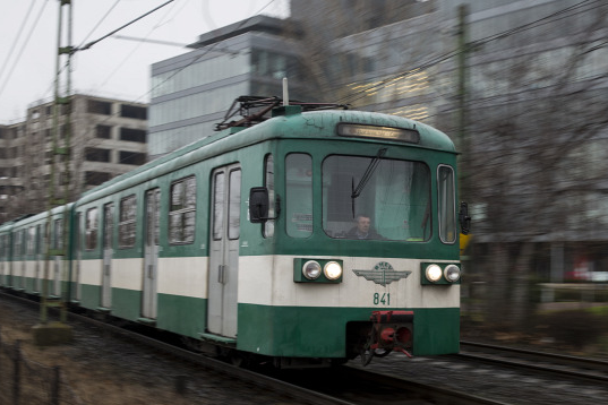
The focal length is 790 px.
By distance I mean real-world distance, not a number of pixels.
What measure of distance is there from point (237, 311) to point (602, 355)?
7198mm

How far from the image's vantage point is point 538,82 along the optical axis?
15.6 m

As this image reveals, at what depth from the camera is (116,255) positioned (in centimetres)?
1517

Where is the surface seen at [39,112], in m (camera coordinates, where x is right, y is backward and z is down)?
(-23.59, -71.08, -8.03)

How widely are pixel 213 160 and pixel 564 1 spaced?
53.3ft

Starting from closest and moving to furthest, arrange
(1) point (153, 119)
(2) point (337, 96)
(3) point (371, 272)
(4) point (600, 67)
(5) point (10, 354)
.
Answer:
1. (5) point (10, 354)
2. (3) point (371, 272)
3. (4) point (600, 67)
4. (2) point (337, 96)
5. (1) point (153, 119)

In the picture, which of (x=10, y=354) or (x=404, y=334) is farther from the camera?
(x=404, y=334)

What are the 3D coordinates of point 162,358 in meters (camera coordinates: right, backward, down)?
(-2.18, -12.25, 2.41)

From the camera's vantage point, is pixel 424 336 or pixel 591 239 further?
pixel 591 239

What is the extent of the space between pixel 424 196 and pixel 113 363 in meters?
5.67

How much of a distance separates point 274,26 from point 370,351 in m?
19.8

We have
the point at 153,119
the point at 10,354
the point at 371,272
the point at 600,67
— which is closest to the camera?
the point at 10,354

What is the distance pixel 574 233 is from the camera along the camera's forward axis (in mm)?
15256

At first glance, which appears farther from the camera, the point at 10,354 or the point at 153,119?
the point at 153,119

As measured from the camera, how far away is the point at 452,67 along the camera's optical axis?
19746 mm

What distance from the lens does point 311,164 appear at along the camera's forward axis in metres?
8.40

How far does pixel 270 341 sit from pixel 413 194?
7.60 ft

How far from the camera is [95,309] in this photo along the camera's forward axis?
16968 millimetres

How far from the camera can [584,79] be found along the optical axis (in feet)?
48.4

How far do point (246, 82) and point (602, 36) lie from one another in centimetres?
3907

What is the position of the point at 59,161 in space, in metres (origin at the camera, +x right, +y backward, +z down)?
(-15.71, -51.25, -2.66)

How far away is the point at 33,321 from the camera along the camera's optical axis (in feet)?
68.7

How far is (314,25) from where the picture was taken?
25.5 m
